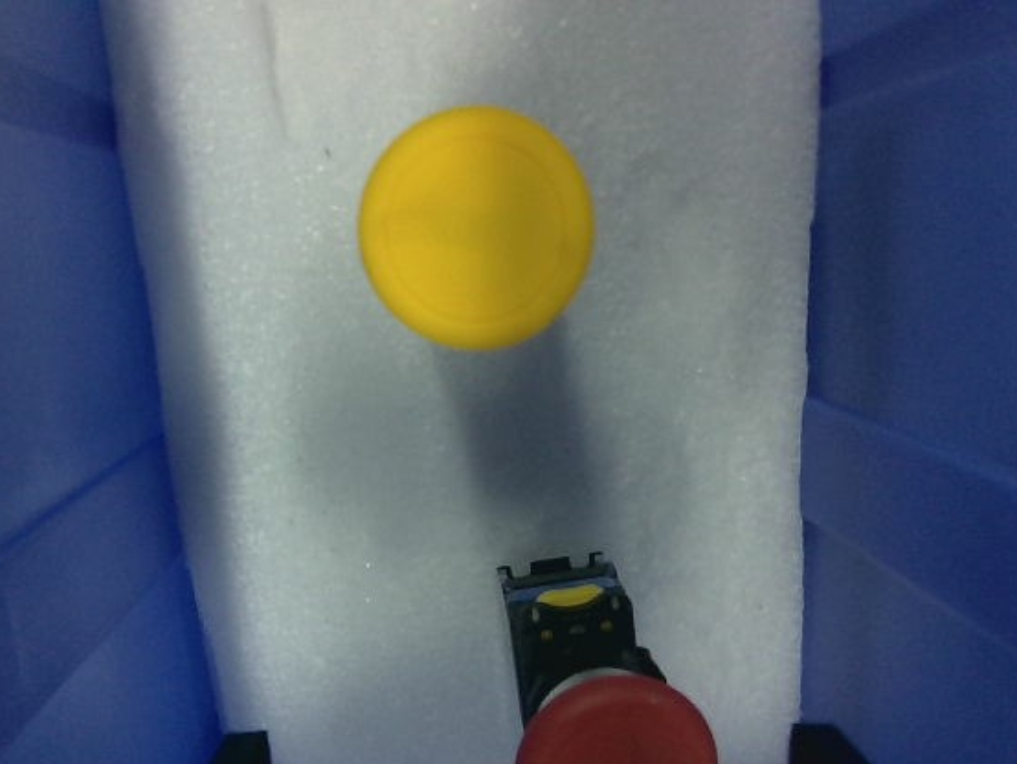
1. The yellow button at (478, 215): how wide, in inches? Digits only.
1.5
